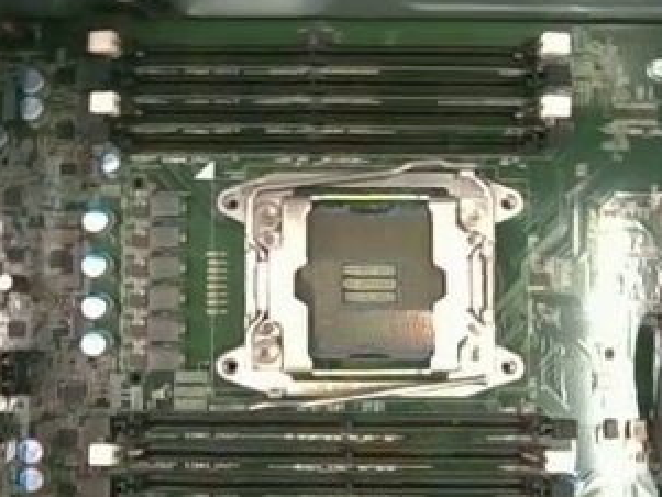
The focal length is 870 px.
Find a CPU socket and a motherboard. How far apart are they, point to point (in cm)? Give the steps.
CPU socket: pixel (368, 264), depth ~ 29.3 cm
Motherboard: pixel (291, 297), depth ~ 29.0 cm
Offset in the image plane ~ 2.8 cm
Depth offset = 29.3 - 29.0 = 0.3 cm
Total distance = sqrt(offset in the image plane**2 + depth offset**2) = sqrt(2.8**2 + 0.3**2) = 2.8 cm
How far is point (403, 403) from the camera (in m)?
0.293
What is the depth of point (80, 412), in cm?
29.5
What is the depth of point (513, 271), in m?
0.295
